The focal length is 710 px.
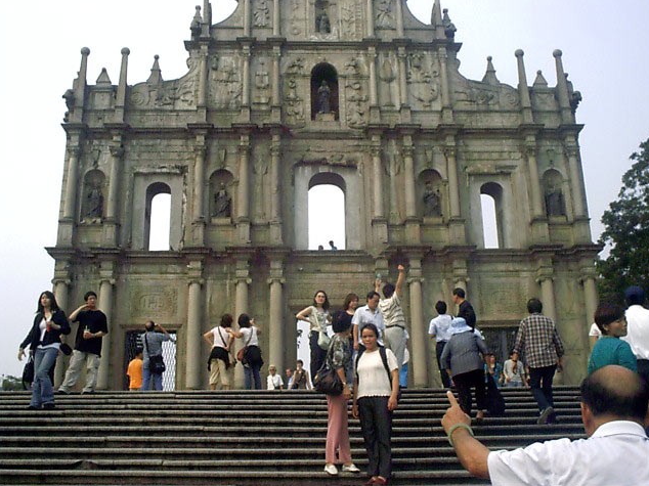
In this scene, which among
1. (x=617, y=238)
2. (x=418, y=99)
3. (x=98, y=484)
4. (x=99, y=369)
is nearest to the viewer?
(x=98, y=484)

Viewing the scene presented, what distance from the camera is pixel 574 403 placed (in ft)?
39.4

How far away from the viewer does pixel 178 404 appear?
1156 centimetres

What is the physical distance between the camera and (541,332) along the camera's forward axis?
9864 millimetres

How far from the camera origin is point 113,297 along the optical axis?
20.8 metres

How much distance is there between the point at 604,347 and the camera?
702 cm

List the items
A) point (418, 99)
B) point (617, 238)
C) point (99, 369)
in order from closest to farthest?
point (99, 369) → point (418, 99) → point (617, 238)

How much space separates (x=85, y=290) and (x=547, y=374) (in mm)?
15095

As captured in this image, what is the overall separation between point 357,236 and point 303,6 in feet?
27.8

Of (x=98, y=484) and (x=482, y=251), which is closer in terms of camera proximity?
(x=98, y=484)

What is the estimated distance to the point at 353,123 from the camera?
2287 cm

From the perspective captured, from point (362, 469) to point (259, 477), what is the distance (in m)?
1.28

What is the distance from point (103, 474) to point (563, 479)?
6.77 metres

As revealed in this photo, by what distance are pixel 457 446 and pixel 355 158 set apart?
1962 cm

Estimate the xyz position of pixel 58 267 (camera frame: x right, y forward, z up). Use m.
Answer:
(-7.82, 20.78, -0.72)

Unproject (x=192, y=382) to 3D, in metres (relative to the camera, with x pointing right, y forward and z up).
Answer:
(-3.72, 19.95, -3.93)

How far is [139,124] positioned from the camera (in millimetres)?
22693

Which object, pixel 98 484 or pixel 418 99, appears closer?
pixel 98 484

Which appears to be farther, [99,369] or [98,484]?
[99,369]

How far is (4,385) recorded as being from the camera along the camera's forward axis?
5899cm

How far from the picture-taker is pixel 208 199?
22.0 meters

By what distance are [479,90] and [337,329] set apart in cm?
1711

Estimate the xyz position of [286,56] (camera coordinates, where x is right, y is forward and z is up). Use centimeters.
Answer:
(-129, 2362, 624)
